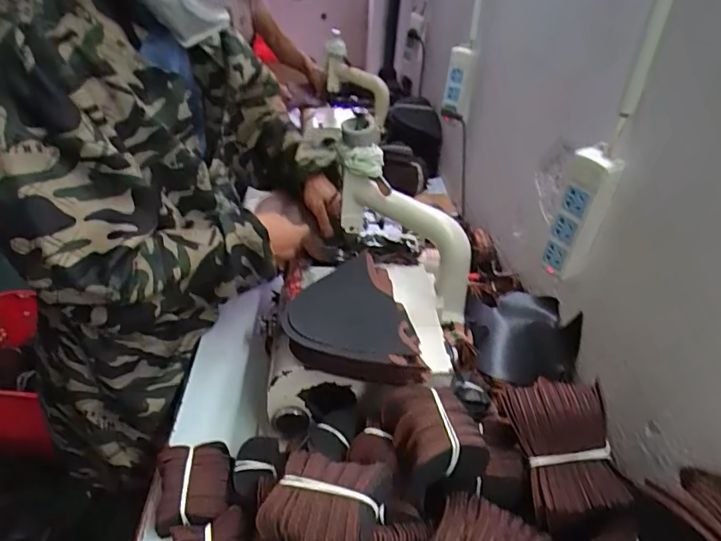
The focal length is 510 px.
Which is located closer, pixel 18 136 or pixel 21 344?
pixel 18 136

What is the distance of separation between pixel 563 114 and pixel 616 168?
0.54 meters

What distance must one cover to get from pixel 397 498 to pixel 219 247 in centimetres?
38.2

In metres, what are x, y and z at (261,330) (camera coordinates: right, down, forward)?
(-0.161, 0.097, 0.819)

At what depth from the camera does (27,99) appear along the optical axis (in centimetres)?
50.0

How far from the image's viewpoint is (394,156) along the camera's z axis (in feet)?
4.13

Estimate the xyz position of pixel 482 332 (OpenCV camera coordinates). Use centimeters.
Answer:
(18.0, 9.1, 75.0)

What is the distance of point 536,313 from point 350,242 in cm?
30.8

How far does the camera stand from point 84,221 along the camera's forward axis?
558 millimetres

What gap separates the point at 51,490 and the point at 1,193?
1208 millimetres

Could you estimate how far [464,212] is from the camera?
1245mm

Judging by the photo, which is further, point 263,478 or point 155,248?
point 155,248

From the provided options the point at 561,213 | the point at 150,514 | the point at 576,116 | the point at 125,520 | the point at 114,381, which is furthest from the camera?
the point at 125,520

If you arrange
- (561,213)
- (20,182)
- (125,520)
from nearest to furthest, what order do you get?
1. (20,182)
2. (561,213)
3. (125,520)

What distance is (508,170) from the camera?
1142 mm

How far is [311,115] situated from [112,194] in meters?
0.95

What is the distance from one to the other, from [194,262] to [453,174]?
88.3 cm

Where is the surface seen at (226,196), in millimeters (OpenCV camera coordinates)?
(-214, -118, 807)

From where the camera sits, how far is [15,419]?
4.426ft

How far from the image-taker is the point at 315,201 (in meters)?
0.82

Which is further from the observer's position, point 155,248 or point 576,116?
point 576,116

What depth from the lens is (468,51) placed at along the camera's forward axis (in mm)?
1152

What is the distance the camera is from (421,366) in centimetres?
53.1
